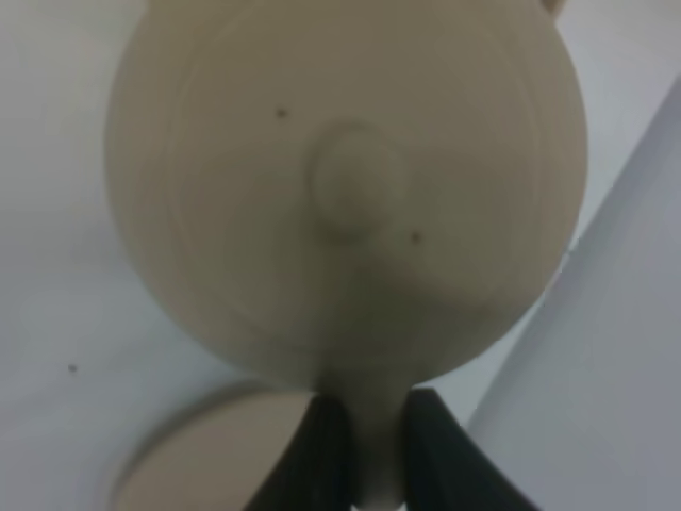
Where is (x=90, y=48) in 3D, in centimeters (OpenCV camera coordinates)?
(-6.7, -5.5, 17.4)

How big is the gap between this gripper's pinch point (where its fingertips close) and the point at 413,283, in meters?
0.030

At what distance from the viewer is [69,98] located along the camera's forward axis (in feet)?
0.583

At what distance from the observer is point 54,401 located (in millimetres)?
228

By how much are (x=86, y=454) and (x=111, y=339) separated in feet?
0.181

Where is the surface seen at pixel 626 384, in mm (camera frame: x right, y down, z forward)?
(183, 83, 423)

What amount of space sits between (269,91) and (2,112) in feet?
0.280

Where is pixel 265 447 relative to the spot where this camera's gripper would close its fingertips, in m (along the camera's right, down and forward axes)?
(-0.039, 0.060, 0.187)

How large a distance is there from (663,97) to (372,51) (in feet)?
0.938

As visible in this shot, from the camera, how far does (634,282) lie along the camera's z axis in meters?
0.417

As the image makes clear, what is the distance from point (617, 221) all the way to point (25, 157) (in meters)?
0.334

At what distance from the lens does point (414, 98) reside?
12.9cm

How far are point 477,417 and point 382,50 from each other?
0.358 metres

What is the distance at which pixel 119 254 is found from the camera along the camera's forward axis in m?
0.211

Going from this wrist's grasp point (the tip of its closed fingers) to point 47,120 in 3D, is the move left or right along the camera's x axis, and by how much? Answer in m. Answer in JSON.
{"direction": "left", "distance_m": 0.083}

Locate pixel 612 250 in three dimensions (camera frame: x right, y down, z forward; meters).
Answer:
(0.169, -0.003, 0.410)

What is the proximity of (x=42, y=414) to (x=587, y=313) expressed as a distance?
332 millimetres

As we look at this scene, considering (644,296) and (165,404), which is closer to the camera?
(165,404)

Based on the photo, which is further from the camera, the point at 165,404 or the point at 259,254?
the point at 165,404

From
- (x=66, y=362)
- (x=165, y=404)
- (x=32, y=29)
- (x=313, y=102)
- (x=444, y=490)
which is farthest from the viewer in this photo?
(x=165, y=404)

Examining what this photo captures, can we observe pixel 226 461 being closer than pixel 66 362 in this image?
No

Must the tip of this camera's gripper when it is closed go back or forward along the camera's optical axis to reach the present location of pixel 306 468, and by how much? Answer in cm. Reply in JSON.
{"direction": "back", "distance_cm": 3.1}

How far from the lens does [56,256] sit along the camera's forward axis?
199mm

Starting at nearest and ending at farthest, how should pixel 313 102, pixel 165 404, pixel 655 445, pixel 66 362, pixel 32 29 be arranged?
pixel 313 102 → pixel 32 29 → pixel 66 362 → pixel 165 404 → pixel 655 445

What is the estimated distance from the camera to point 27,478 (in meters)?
0.240

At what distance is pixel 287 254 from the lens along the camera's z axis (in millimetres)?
132

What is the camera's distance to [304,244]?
132mm
